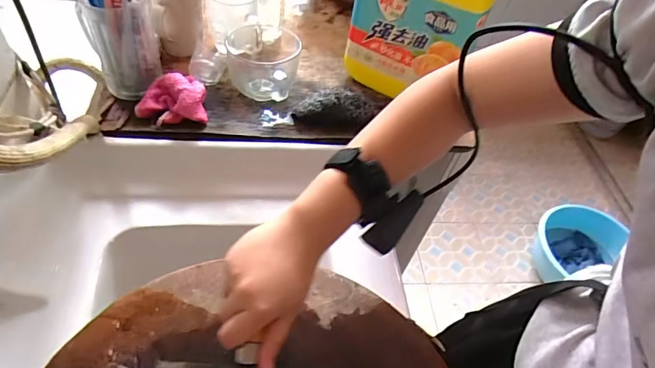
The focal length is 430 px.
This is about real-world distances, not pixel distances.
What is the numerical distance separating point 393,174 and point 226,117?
0.301 m

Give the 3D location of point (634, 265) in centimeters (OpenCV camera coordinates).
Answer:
(18.1, 4.8, 25.4)

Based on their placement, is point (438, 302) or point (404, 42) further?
point (438, 302)

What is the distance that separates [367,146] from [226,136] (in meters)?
0.256

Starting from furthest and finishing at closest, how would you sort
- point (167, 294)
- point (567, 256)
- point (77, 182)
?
point (567, 256), point (77, 182), point (167, 294)

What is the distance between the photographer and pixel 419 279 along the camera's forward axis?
1.457 meters

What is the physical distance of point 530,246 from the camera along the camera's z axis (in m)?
1.616

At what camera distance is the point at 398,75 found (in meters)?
0.627

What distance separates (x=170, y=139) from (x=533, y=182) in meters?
1.709

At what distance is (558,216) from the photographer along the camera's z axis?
1.594 metres

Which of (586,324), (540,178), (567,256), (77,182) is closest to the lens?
(586,324)

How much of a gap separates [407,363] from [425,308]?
3.404 feet

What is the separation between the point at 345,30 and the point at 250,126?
1.033 feet

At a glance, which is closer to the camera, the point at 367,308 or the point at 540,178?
the point at 367,308

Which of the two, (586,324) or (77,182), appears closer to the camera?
(586,324)

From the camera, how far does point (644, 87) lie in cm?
24.4

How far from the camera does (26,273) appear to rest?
0.447 meters

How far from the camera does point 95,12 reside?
494 mm

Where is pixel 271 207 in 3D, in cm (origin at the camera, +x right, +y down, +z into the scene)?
(-7.3, 3.0, 56.1)

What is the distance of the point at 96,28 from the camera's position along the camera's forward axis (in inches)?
20.05

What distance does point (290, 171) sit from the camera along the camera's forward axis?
1.859 feet

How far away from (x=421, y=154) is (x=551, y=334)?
20.3 cm

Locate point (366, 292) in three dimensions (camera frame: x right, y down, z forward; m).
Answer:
(0.039, 0.110, 0.432)
